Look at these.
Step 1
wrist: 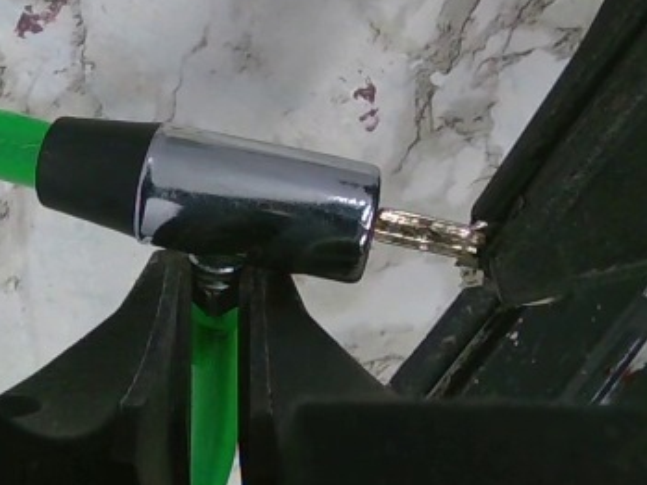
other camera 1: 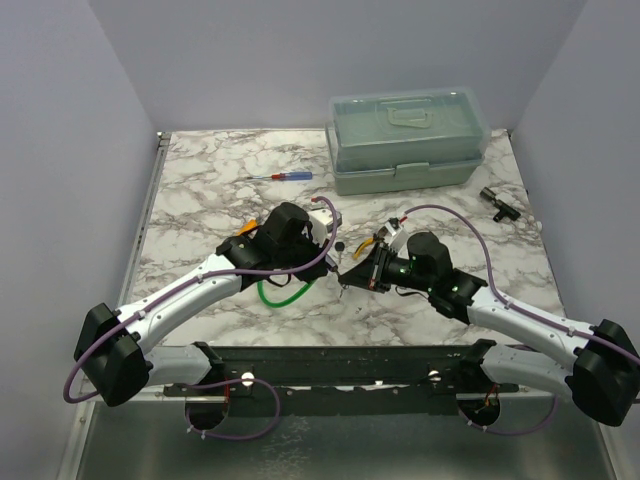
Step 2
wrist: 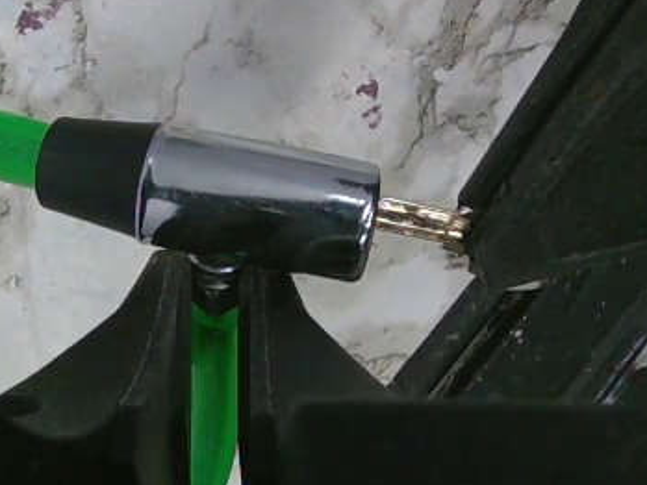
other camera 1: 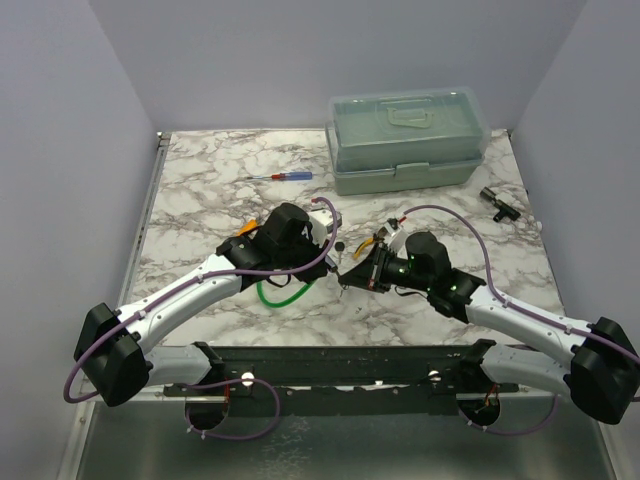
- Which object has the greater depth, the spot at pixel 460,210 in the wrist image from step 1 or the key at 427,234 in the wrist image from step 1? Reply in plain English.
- Looking at the spot at pixel 460,210 in the wrist image from step 1 and the key at 427,234 in the wrist image from step 1, the one further back is the spot at pixel 460,210 in the wrist image from step 1.
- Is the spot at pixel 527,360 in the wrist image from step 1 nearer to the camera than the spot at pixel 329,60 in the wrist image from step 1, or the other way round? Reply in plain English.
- Weighing the spot at pixel 329,60 in the wrist image from step 1 against the spot at pixel 527,360 in the wrist image from step 1 for camera distance, the nearer is the spot at pixel 329,60 in the wrist image from step 1.
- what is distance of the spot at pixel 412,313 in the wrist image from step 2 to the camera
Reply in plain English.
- The spot at pixel 412,313 in the wrist image from step 2 appears at a camera distance of 324 millimeters.
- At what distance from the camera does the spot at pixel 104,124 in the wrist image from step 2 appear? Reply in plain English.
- The spot at pixel 104,124 in the wrist image from step 2 has a depth from the camera of 123 millimeters.
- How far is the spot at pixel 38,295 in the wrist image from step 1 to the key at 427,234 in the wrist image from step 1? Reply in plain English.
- Taking depth into account, the spot at pixel 38,295 in the wrist image from step 1 and the key at 427,234 in the wrist image from step 1 are 189 millimeters apart.
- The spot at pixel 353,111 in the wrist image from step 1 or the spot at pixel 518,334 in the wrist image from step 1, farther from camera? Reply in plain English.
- Seen from the camera, of the spot at pixel 353,111 in the wrist image from step 1 and the spot at pixel 518,334 in the wrist image from step 1 the further one is the spot at pixel 518,334 in the wrist image from step 1.
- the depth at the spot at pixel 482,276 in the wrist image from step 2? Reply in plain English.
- The camera's distance to the spot at pixel 482,276 in the wrist image from step 2 comes out to 140 millimeters.
